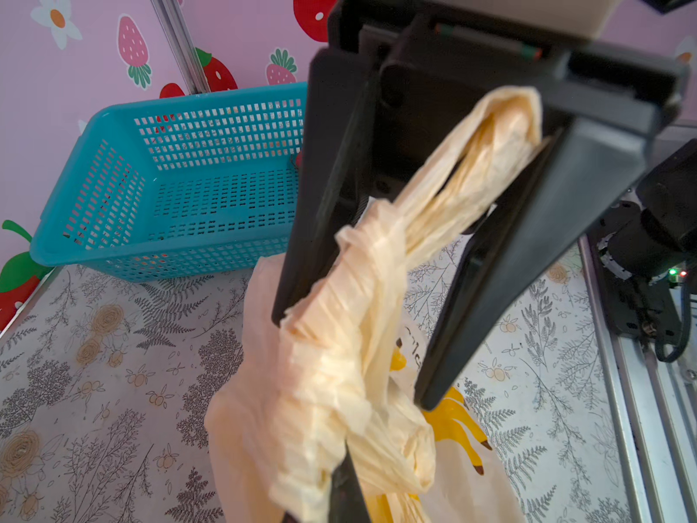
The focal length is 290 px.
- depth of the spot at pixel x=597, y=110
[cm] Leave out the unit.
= 7.5
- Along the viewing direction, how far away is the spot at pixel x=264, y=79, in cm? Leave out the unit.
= 63.5
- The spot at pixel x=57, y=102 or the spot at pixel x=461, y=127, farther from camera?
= spot at pixel x=57, y=102
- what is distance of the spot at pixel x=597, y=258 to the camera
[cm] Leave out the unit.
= 40.3
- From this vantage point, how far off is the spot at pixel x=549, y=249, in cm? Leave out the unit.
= 7.5
